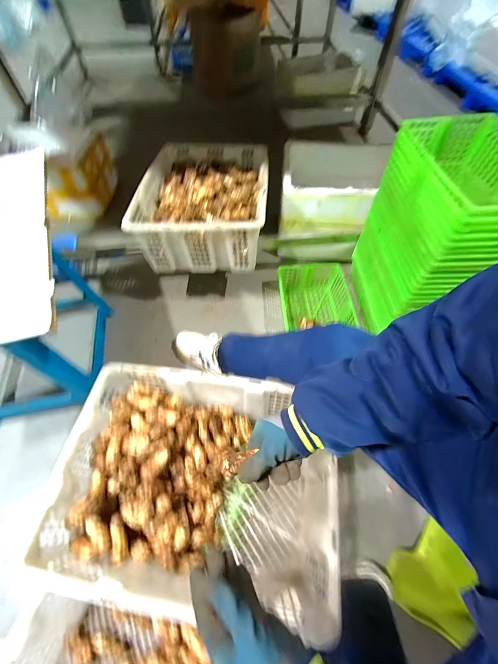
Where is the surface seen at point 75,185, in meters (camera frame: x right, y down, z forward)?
(-0.642, -0.542, 1.030)

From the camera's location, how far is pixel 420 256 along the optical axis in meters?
0.588

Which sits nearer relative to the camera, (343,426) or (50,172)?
(343,426)

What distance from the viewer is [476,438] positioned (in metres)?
0.326

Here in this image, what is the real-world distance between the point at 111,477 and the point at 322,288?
839 millimetres

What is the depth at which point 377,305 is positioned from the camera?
80.4 cm

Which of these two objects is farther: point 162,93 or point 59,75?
point 162,93

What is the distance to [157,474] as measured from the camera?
0.532 m

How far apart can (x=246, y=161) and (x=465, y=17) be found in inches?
70.42

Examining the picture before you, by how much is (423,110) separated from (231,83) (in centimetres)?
127.1

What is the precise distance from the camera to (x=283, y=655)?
0.885 feet

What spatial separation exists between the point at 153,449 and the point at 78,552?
200mm

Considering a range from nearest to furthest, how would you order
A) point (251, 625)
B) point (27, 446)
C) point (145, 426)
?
point (251, 625) → point (145, 426) → point (27, 446)

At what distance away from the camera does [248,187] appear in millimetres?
845

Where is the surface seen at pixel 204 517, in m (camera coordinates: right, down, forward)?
(-0.089, 0.369, 0.555)

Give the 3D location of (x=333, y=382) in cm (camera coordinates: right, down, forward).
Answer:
(10.5, 6.4, 34.9)

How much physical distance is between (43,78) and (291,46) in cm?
143.8

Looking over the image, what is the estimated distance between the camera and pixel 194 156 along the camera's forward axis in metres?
0.903

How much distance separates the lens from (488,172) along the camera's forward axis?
25.44 inches

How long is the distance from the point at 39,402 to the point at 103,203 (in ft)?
2.710

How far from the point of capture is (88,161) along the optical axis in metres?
1.062

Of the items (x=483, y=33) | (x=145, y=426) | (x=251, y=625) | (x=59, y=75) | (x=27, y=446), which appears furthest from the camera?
(x=483, y=33)

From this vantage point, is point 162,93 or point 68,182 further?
point 162,93
